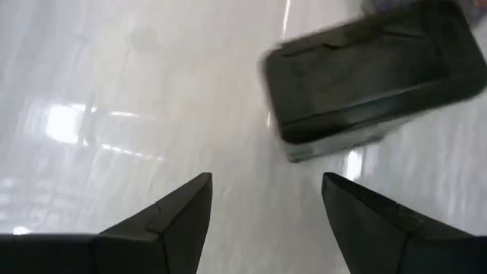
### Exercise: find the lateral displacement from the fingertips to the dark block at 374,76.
right: 2.3 cm

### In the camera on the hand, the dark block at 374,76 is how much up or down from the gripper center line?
up: 4.9 cm

